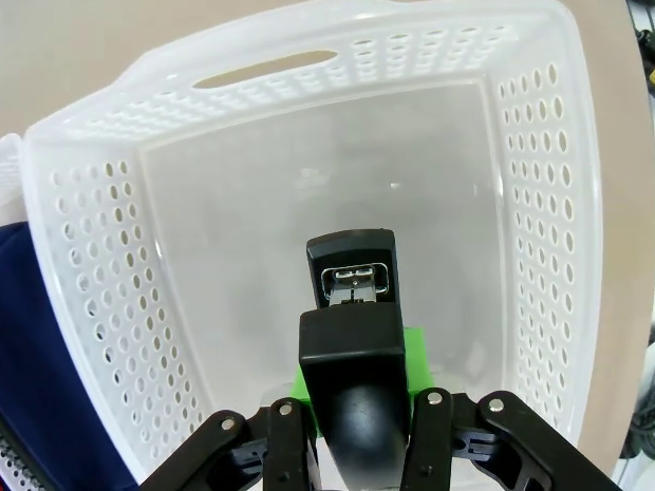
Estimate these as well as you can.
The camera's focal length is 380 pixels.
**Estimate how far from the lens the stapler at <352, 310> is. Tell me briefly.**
Close to 9.8 cm.

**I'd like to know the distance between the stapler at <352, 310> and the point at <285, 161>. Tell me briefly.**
Around 10.8 cm, point to point.

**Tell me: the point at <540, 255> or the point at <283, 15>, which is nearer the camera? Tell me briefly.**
The point at <283, 15>, it seems.

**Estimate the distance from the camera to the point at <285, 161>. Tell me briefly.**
Estimated at 18.5 cm.

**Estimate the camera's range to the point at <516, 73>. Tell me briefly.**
About 13.0 cm.

